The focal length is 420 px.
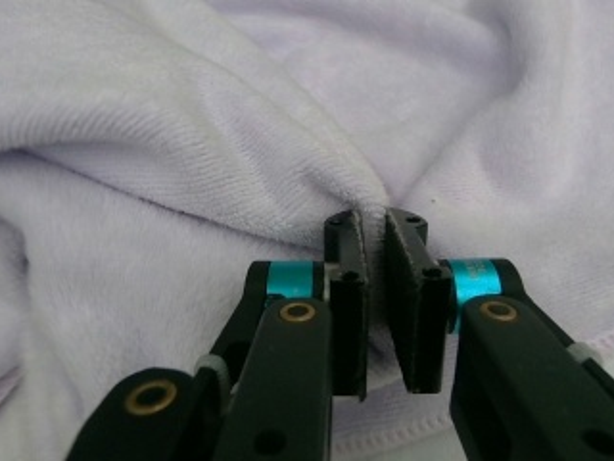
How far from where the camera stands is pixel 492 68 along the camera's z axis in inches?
5.96

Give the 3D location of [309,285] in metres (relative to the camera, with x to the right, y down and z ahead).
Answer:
(0.001, 0.011, 0.081)

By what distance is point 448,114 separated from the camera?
14.5cm

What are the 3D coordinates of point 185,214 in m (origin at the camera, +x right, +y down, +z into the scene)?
(-0.034, -0.005, 0.118)

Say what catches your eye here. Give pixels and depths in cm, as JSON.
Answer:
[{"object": "towel", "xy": [160, 123], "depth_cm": 10.0}]

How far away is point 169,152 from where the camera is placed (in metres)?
0.103

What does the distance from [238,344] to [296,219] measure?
4.6 cm

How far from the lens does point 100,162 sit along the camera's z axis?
112 millimetres

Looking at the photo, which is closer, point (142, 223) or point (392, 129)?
point (142, 223)

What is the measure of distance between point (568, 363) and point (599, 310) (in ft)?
0.223

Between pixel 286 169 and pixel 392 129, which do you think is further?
pixel 392 129

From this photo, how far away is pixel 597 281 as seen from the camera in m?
0.112

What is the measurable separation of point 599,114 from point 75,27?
0.538ft

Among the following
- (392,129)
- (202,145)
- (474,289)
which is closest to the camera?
(474,289)

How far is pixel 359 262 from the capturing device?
0.083 meters

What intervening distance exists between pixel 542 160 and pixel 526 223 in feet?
0.103

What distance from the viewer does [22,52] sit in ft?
0.372

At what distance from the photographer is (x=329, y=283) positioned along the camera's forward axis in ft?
0.255
